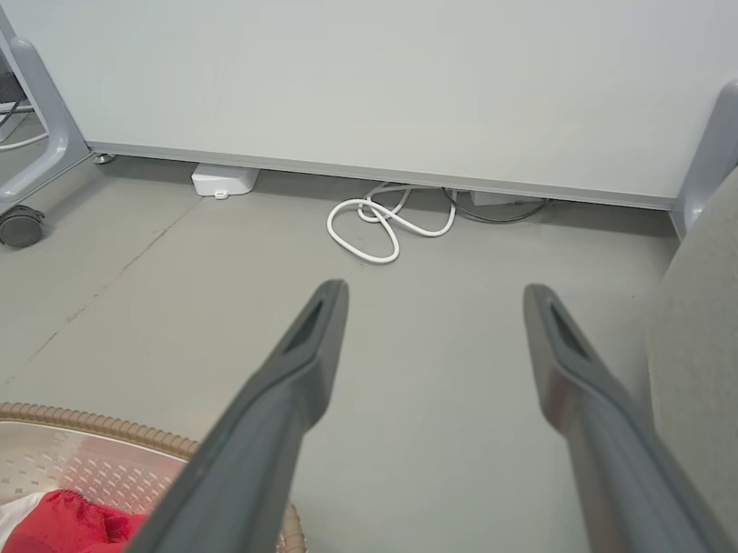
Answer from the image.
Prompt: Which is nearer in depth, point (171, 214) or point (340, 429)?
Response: Point (340, 429) sits closer.

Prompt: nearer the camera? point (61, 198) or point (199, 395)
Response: That's point (199, 395).

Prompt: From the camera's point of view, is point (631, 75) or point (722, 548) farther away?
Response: Point (631, 75) is more distant.

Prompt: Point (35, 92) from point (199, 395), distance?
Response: It comes to 22.6 inches.

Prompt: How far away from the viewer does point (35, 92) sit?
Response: The camera is 29.2 inches from point (35, 92).

